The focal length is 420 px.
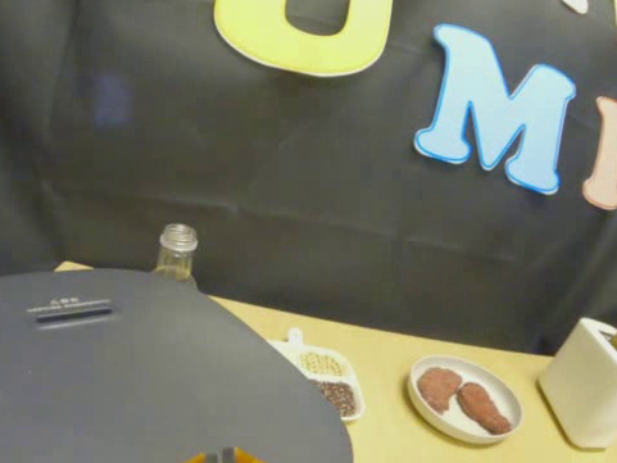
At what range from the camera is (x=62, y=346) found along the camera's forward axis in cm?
20.0

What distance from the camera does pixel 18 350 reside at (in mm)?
183

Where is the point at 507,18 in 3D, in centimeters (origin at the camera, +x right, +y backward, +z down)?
(46.2, -69.5, -51.9)

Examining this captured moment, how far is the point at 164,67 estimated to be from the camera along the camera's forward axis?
24.56 inches

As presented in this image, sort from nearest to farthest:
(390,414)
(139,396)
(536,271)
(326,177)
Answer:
(139,396) < (390,414) < (326,177) < (536,271)

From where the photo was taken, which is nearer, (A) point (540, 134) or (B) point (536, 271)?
(A) point (540, 134)

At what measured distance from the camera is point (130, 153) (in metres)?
0.66

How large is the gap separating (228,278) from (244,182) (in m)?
0.22

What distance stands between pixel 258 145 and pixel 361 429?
54.2cm

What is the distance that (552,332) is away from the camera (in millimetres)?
991

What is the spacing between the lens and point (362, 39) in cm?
67.8

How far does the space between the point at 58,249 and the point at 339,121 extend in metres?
0.60

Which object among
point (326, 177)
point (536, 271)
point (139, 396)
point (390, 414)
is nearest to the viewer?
point (139, 396)

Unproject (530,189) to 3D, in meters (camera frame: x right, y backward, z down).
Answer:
(0.506, -0.822, -0.114)

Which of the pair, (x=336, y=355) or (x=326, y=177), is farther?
(x=326, y=177)

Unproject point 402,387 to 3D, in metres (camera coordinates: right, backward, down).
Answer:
(0.162, -0.608, 0.279)

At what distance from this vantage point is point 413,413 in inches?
21.72

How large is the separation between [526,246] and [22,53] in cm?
113.5

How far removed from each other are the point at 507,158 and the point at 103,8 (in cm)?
85.3

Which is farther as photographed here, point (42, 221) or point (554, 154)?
point (554, 154)

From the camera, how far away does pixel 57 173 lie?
633 mm

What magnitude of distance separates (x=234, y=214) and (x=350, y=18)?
1.568 ft

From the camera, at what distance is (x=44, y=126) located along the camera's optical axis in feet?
1.96
